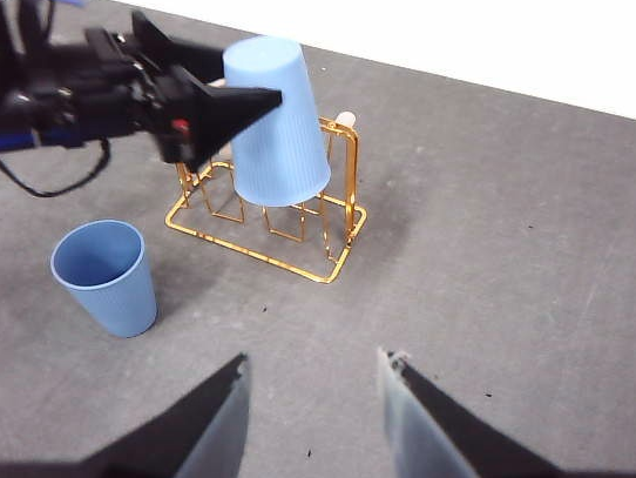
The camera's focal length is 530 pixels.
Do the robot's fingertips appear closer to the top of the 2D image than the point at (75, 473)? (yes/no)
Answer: Yes
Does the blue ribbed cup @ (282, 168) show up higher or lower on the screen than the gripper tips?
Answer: Higher
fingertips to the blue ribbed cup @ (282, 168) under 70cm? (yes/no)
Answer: Yes
